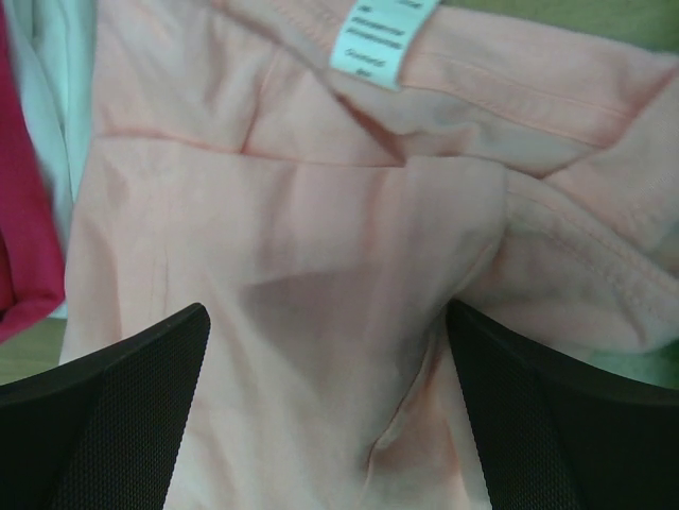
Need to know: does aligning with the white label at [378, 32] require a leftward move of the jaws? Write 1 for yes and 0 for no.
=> 0
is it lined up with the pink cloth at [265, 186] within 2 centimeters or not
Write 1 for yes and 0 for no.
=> 0
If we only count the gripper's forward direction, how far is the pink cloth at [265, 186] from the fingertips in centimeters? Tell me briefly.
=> Approx. 4.5 centimeters.
